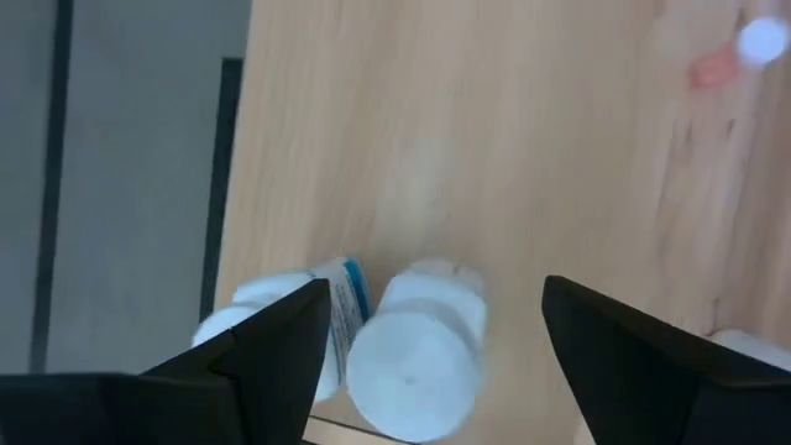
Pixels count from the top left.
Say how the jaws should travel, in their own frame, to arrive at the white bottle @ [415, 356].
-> left by 0.005 m, down by 0.019 m, back by 0.001 m
